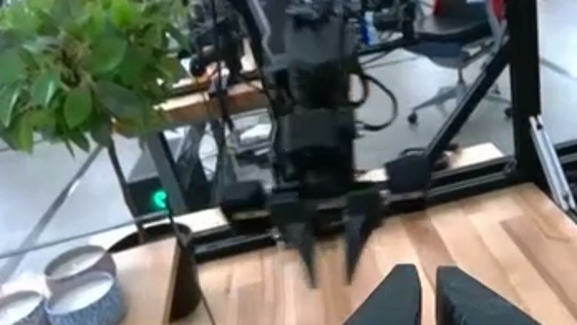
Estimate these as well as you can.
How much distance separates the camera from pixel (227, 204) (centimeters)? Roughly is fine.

49 centimeters

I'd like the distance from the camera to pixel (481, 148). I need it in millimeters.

910 millimeters

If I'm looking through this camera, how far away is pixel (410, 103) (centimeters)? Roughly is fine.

329 centimeters

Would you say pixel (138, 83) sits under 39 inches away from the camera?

Yes

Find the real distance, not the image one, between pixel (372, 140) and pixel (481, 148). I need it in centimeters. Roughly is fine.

208 centimeters

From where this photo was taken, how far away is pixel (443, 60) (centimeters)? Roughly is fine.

270 centimeters

